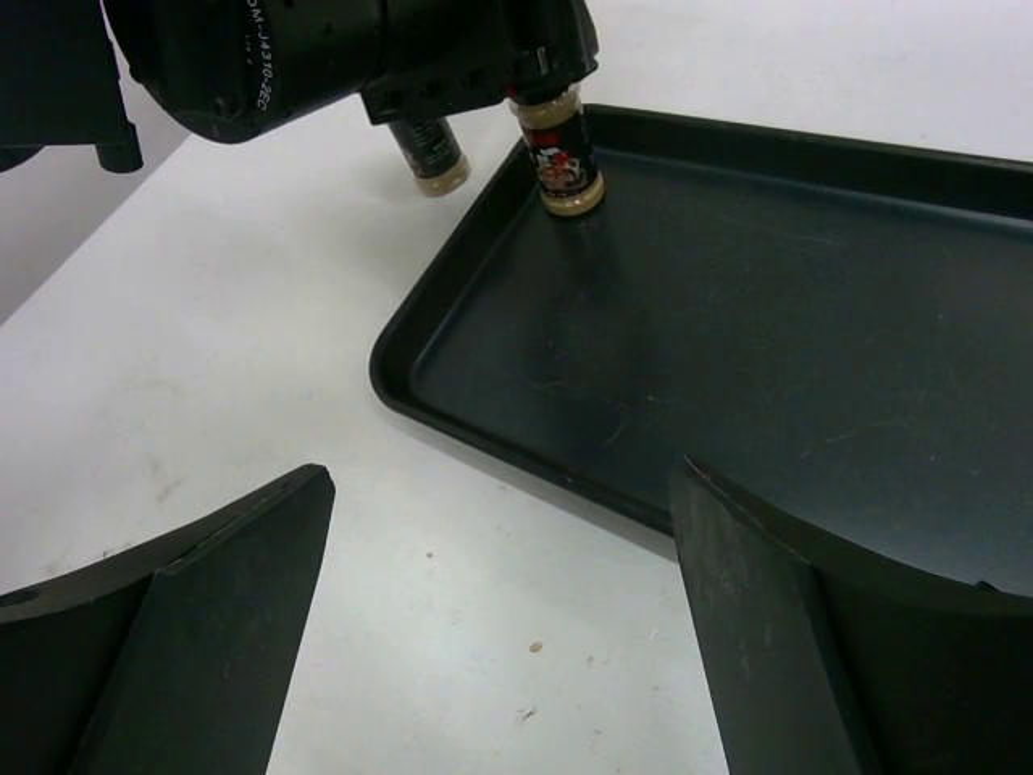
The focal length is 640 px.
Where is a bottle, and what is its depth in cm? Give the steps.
Pixel: (557, 141)
Endpoints: (531, 159), (589, 143)
Span in pixels = sqrt((589 - 531)**2 + (159 - 143)**2) = 60 px
Real span ~ 3.4 cm
Distance from the camera = focal length * real span / span in pixels = 640 * 3.4 / 60 = 36.3 cm
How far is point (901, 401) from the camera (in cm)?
28.7
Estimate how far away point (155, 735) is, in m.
0.078
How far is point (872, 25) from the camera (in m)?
0.410
